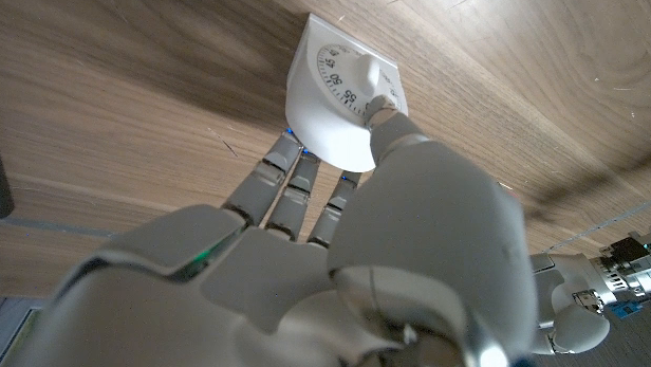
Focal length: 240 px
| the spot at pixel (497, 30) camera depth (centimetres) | 18.8 |
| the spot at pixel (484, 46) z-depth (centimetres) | 19.5 |
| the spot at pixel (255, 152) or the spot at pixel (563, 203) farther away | spot at pixel (563, 203) |
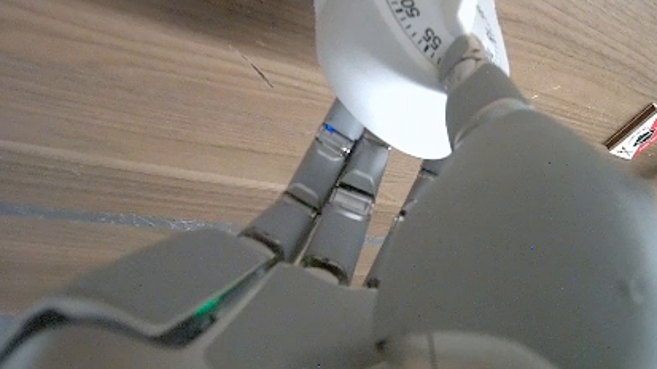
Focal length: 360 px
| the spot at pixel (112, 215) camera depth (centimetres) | 38.8 |
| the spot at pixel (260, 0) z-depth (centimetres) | 23.2 |
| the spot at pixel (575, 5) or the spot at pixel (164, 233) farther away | spot at pixel (164, 233) |
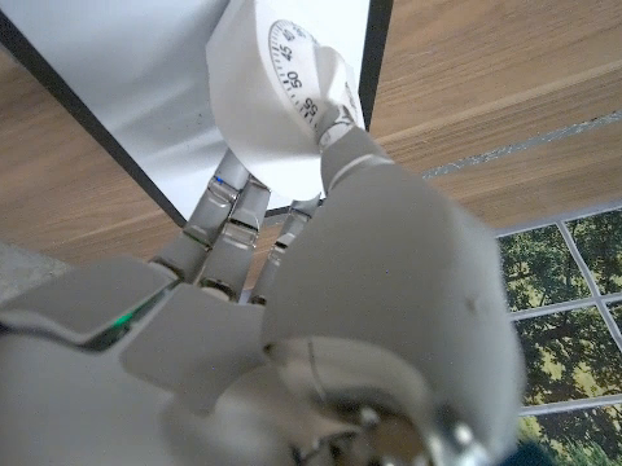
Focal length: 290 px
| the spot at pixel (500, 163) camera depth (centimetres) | 37.2 |
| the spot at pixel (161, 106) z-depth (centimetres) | 19.7 |
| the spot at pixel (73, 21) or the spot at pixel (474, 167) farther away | spot at pixel (474, 167) |
